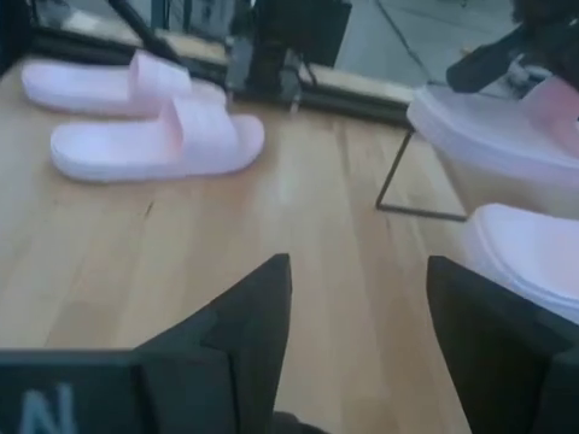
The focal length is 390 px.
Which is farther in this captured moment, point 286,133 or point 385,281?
point 286,133

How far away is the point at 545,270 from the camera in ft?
0.749

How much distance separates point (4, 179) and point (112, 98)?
16.9cm

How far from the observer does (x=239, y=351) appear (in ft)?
0.229

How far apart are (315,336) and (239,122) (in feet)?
1.020

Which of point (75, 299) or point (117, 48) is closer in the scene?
point (75, 299)

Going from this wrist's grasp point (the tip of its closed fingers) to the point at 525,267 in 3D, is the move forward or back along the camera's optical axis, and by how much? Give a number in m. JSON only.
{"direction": "forward", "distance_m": 0.120}

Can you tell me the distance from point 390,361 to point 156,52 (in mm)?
542

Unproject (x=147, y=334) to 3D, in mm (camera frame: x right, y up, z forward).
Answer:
(-118, -99, 339)

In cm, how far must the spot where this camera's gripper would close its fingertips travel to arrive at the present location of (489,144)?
20.8

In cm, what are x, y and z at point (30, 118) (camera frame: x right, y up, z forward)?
(-31.8, 12.2, 50.7)

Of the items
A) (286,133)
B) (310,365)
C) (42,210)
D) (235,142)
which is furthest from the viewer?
(286,133)

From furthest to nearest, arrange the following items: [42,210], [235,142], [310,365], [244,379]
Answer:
[235,142] > [42,210] > [310,365] > [244,379]

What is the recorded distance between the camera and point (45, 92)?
515mm

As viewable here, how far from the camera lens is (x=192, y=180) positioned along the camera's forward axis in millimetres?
489

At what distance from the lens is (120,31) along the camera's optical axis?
699mm

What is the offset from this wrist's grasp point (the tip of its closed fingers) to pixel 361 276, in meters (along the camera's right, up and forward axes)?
(0.061, -0.048, 0.326)

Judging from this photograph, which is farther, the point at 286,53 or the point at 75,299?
the point at 286,53

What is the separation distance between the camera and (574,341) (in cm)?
5.8

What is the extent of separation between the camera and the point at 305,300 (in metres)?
0.396

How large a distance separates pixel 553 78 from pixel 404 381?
28.8cm

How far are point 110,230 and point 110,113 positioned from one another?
0.687 feet

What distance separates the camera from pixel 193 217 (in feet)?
1.456

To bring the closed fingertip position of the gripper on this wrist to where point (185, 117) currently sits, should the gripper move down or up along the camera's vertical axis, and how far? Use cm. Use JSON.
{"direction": "up", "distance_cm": 13.5}

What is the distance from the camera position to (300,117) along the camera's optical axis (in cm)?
65.5

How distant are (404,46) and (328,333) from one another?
155.88 inches

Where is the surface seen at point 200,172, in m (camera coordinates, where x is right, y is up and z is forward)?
(-0.107, 0.054, 0.490)
